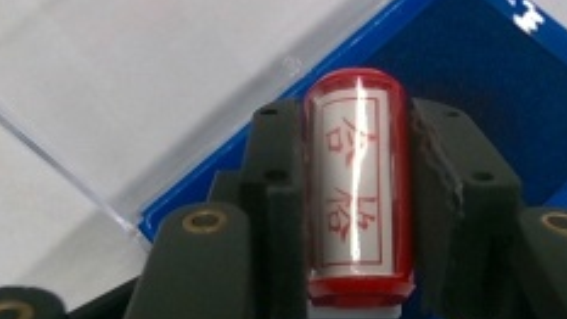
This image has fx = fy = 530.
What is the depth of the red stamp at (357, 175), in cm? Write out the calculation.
True span ≈ 4.8 cm
Edge pixels: (354, 69), (361, 307)
Span in pixels = √((361 - 354)² + (307 - 69)²) = 238 px
Depth = focal length × true span / span in pixels = 530 × 4.8 / 238 = 10.7 cm
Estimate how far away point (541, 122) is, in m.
0.15
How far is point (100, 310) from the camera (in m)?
0.08
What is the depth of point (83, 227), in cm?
16.4
